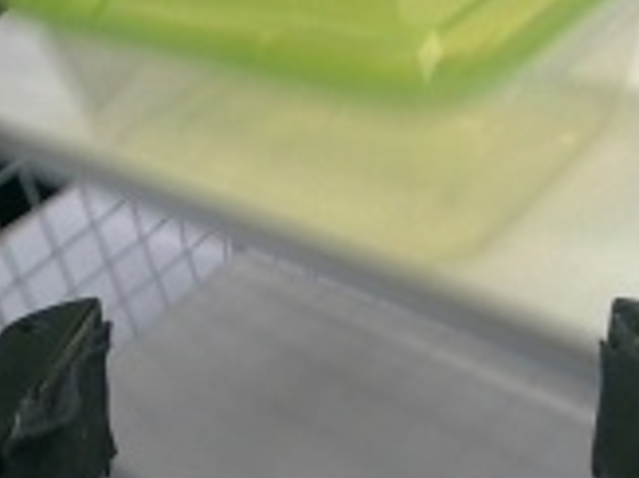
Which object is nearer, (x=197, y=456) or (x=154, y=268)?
(x=197, y=456)

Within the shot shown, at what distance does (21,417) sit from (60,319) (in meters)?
0.02

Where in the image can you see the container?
(374, 21)

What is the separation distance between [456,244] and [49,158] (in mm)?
140

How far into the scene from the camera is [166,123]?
0.26 metres

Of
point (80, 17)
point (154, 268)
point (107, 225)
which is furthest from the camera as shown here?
point (107, 225)

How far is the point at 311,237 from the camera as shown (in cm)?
22.0

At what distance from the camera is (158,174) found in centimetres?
24.8

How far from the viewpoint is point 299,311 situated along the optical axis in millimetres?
470

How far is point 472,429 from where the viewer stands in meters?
0.38

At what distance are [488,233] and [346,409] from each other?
207mm

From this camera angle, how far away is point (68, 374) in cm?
8.6

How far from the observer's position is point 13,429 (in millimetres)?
72

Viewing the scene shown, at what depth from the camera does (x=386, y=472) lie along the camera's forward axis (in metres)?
0.37

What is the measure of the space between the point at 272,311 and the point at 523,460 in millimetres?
166

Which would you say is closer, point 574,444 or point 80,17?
point 80,17

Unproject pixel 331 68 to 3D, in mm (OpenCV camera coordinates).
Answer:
(2, -37, 191)

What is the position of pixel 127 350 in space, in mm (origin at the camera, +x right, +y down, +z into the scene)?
(-108, 63, 470)
